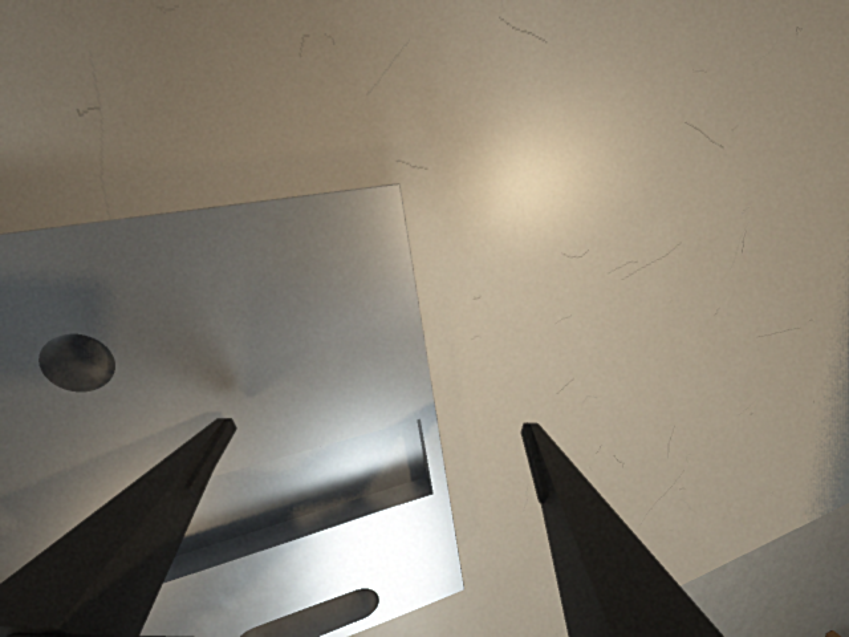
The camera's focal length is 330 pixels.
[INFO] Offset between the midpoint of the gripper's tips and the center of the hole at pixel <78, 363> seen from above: 8.9 cm
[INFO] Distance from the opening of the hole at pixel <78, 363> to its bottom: 1.7 cm
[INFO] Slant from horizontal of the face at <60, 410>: 0°
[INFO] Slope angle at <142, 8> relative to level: 0°
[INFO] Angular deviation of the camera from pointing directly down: 19°
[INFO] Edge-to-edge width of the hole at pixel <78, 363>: 1.9 cm
